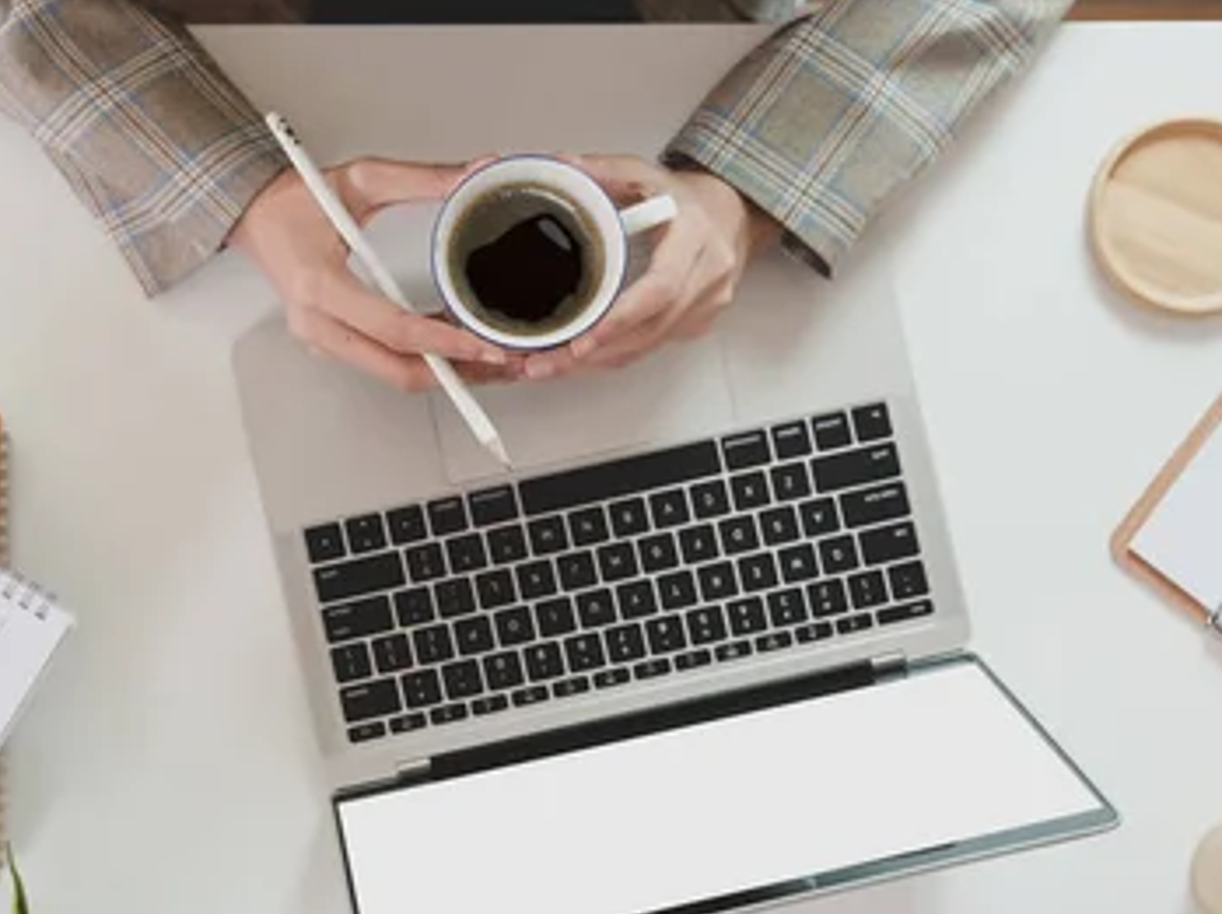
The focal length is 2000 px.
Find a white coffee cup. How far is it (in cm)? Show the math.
Location: (582, 204)
Edge pixels: (432, 271), (677, 204)
Apparent size = sqrt((677 - 432)^2 + (271 - 204)^2) = 254 px
Physical size ≈ 10.0 cm
Depth = focal length * physical size / apparent size = 2000 * 10.0 / 254 = 78.7 cm
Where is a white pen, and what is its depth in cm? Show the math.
Location: (383, 285)
Edge pixels: (271, 113), (509, 467)
Apparent size = sqrt((509 - 271)^2 + (467 - 113)^2) = 427 px
Physical size ≈ 17.9 cm
Depth = focal length * physical size / apparent size = 2000 * 17.9 / 427 = 83.8 cm
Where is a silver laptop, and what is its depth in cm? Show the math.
Location: (642, 639)
Edge pixels: (292, 618), (1048, 737)
Apparent size = sqrt((1048 - 292)^2 + (737 - 618)^2) = 765 px
Physical size ≈ 34.5 cm
Depth = focal length * physical size / apparent size = 2000 * 34.5 / 765 = 90.2 cm
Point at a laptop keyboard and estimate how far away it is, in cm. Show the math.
Location: (621, 572)
Edge pixels: (327, 635), (908, 509)
Apparent size = sqrt((908 - 327)^2 + (635 - 509)^2) = 595 px
Physical size ≈ 26.8 cm
Depth = focal length * physical size / apparent size = 2000 * 26.8 / 595 = 90.1 cm
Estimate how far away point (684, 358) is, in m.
0.916
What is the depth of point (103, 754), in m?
0.932
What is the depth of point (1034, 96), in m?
0.953
